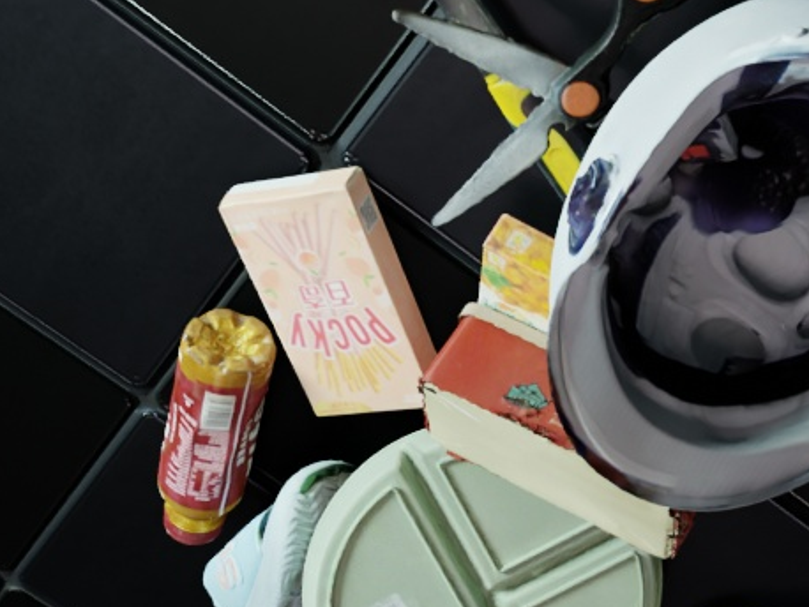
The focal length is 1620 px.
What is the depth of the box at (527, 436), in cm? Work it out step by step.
Opposite edges: (423, 376), (692, 517)
True size ≈ 17.3 cm
Size in the image = √((692 − 423)² + (517 − 376)²) = 304 px
Depth = focal length × true size / size in the image = 1620 × 17.3 / 304 = 92.2 cm
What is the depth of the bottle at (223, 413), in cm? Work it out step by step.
Opposite edges: (237, 311), (182, 543)
True size ≈ 15.3 cm
Size in the image = √((237 − 182)² + (543 − 311)²) = 238 px
Depth = focal length × true size / size in the image = 1620 × 15.3 / 238 = 104.1 cm
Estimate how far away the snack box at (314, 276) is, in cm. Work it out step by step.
Opposite edges: (286, 176), (392, 411)
True size ≈ 15.3 cm
Size in the image = √((392 − 286)² + (411 − 176)²) = 258 px
Depth = focal length × true size / size in the image = 1620 × 15.3 / 258 = 96.1 cm
